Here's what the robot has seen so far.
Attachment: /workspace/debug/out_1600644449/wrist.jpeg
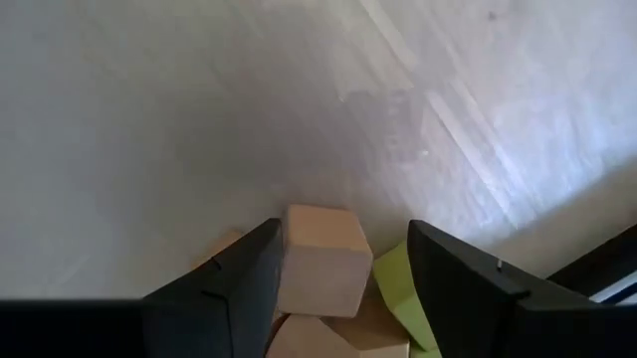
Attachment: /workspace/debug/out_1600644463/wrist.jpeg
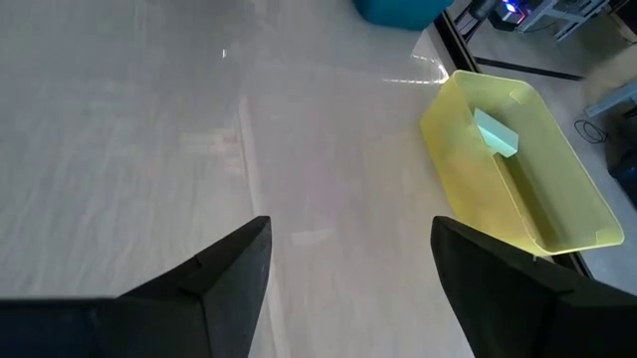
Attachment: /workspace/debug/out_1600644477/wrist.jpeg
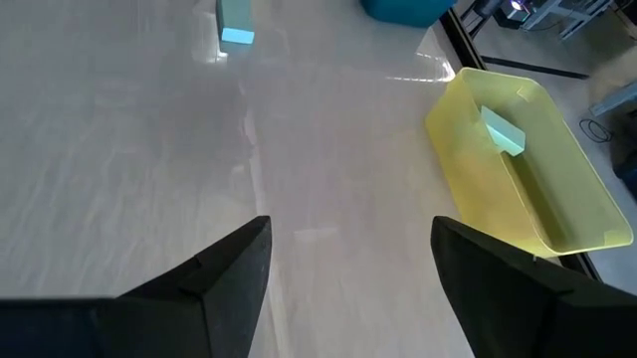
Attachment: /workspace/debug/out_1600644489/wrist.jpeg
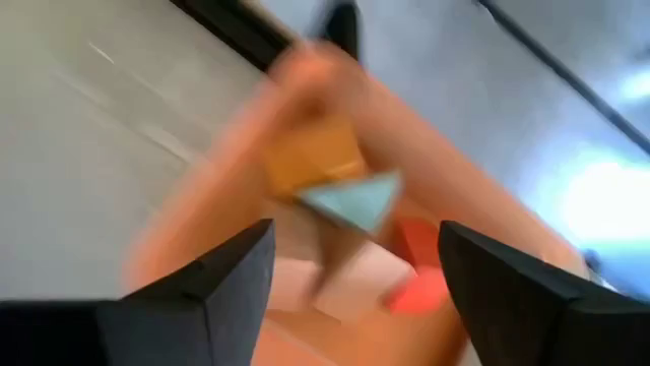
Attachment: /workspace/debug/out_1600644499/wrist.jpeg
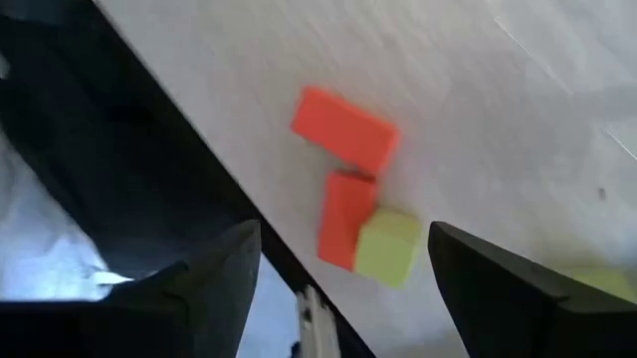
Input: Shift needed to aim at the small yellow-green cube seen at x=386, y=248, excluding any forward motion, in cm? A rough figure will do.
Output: Right: 3 cm, then down: 4 cm
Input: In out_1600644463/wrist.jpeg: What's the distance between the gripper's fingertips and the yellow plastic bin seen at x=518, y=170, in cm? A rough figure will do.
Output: 35 cm
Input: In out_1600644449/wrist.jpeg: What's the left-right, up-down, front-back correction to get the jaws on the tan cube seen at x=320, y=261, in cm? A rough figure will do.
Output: Left: 1 cm, then down: 1 cm, then back: 0 cm
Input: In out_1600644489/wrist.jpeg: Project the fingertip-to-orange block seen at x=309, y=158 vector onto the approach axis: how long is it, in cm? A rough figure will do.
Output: 7 cm
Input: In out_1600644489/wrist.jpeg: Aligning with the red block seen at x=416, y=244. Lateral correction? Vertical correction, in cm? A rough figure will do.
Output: Right: 4 cm, then down: 4 cm
